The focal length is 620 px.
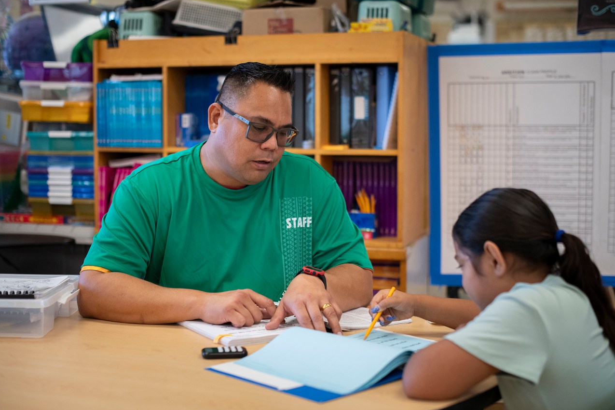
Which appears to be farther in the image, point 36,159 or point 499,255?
point 36,159

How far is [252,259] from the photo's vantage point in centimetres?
178

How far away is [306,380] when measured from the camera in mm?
1113

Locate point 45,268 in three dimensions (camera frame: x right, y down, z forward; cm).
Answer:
(-105, 25, 249)

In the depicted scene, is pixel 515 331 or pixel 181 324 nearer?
pixel 515 331

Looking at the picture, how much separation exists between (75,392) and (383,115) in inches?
85.5

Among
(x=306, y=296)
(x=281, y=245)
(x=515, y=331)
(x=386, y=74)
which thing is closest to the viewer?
(x=515, y=331)

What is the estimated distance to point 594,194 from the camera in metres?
2.79

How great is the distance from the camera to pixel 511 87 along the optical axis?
2.85m

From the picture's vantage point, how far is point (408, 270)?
9.60 ft

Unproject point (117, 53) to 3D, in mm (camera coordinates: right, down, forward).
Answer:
(-989, -789, 3225)

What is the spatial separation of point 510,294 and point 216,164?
986 millimetres

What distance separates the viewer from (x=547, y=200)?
2840mm

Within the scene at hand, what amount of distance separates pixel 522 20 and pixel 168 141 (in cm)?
469

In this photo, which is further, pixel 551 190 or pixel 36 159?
pixel 36 159

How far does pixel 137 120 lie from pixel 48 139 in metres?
0.59

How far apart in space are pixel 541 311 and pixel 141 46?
8.74ft

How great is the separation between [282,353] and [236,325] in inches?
9.6

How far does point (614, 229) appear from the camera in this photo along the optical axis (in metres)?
2.76

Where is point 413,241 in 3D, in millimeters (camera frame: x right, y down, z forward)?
(518, 181, 3042)

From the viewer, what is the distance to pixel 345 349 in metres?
1.18

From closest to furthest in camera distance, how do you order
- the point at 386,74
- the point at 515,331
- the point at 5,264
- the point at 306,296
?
the point at 515,331
the point at 306,296
the point at 5,264
the point at 386,74

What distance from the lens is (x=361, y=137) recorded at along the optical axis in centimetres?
303
